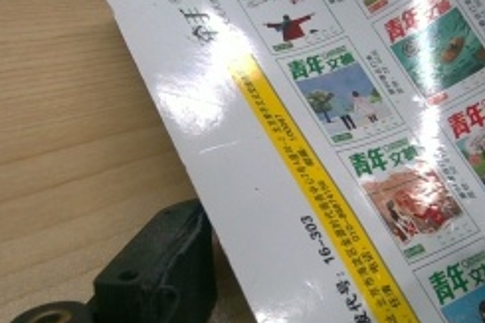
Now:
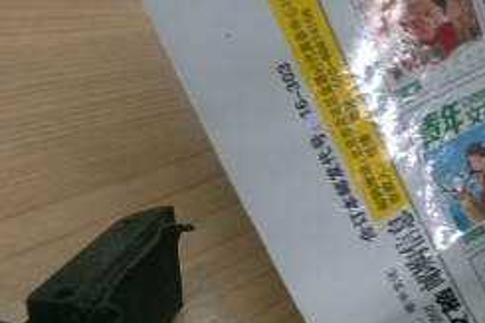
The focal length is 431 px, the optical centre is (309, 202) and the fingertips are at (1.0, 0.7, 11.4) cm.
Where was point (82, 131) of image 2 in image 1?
[112, 79]
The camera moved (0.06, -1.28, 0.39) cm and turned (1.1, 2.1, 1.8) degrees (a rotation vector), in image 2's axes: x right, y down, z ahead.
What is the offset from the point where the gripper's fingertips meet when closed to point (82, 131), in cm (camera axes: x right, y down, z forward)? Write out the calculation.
Match in image 1: (112, 79)
Lens distortion: small
Corrected for the turn = (112, 79) rotated by (-1.1, -2.1, -1.8) degrees = (90, 92)
Parallax in y = 92 - 131 = -39 px
Pixels from centre = 92 - 202 = -110 px
Depth = (focal length * move down - pixels from centre * move ahead) / parallax = (431 * (-1.28) - (-110) * 0.39) / (-39) = (-551.68 - (-42.9)) / (-39) = -508.78 / (-39) = 13.0 cm
Right of the camera = (x - centre x) * depth / focal length = (82 - 309) * 13.0 / 431 = -6.8 cm
Down from the camera = (y - centre y) * depth / focal length = (131 - 202) * 13.0 / 431 = -2.1 cm
From the fingertips = (right, down, depth) - fingertips = (-6.8, -2.1, 13.0) - (1.0, 0.7, 11.4) = (-7.8, -2.8, 1.6) cm
Would the fingertips close on that exact spot? no
